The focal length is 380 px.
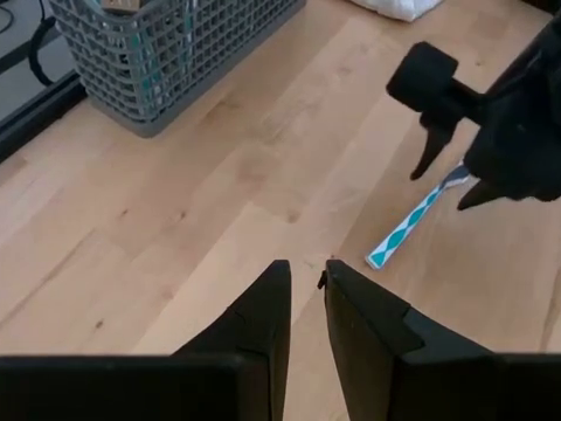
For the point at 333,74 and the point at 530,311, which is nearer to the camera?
the point at 530,311

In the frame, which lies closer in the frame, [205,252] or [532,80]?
[532,80]

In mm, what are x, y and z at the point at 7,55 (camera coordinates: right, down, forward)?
(-1064, -604, 1452)

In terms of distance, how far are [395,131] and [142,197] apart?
0.28 meters

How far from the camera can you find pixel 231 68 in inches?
17.13

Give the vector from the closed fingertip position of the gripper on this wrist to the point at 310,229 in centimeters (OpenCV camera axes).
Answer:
(1.9, -0.3, 23.8)

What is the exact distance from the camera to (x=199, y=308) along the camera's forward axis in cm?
30.2

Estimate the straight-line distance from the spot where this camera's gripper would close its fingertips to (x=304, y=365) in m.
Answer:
0.21

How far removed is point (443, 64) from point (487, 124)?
2.53 inches

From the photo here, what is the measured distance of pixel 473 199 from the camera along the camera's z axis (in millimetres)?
332

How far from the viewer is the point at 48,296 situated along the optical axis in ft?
0.95

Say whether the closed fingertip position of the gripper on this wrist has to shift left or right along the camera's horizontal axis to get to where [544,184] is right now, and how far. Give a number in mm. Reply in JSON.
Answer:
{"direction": "right", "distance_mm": 154}

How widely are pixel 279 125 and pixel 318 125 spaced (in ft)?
0.14

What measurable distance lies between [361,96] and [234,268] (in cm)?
25.4

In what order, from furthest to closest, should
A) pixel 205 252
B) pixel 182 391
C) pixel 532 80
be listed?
pixel 205 252 > pixel 532 80 > pixel 182 391

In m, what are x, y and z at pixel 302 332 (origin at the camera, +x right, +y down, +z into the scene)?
(0.017, 0.098, 0.302)

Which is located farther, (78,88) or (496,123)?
(78,88)

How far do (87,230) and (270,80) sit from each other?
25.4 centimetres

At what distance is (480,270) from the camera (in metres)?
0.35

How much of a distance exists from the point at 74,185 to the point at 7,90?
138.6 centimetres

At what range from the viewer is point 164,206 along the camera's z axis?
34.1 centimetres

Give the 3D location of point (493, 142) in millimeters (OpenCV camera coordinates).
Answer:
(131, -42, 233)

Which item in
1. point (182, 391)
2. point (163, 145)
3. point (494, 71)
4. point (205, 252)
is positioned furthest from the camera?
point (494, 71)

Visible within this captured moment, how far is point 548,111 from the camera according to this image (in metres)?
0.23

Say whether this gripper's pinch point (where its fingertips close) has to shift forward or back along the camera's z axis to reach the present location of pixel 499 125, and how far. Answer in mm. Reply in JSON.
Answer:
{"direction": "forward", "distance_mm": 125}

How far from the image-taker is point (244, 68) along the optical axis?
439 mm

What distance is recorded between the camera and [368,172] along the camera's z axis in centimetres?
38.8
